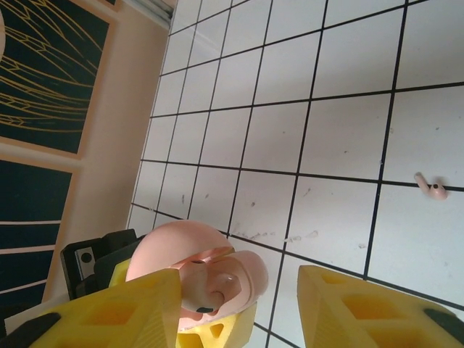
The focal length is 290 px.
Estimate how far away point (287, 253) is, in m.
0.358
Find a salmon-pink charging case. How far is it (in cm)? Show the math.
Location: (234, 275)
Edges: (153, 231), (238, 312)
Size in the image = sqrt((238 - 153)^2 + (312 - 231)^2) = 117 px
Physical size: about 4.3 cm
Distance from the camera = focal length * physical size / size in the image = 290 * 4.3 / 117 = 10.7 cm
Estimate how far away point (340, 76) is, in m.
0.353
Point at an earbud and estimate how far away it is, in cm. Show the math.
Location: (199, 300)
Edges: (200, 260), (203, 312)
Size in the image = sqrt((203 - 200)^2 + (312 - 260)^2) = 52 px
Physical size: about 1.8 cm
Distance from the camera = focal length * physical size / size in the image = 290 * 1.8 / 52 = 10.0 cm
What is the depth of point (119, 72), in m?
0.674
